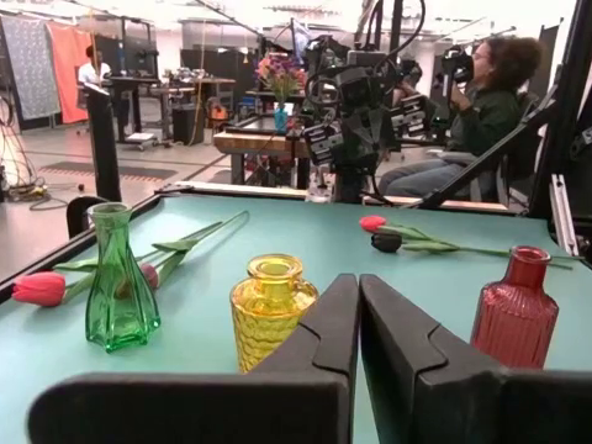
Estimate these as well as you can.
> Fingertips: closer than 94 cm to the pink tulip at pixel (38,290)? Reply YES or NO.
YES
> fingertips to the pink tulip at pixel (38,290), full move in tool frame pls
30.8 cm to the left, then 14.8 cm down, then 26.5 cm forward
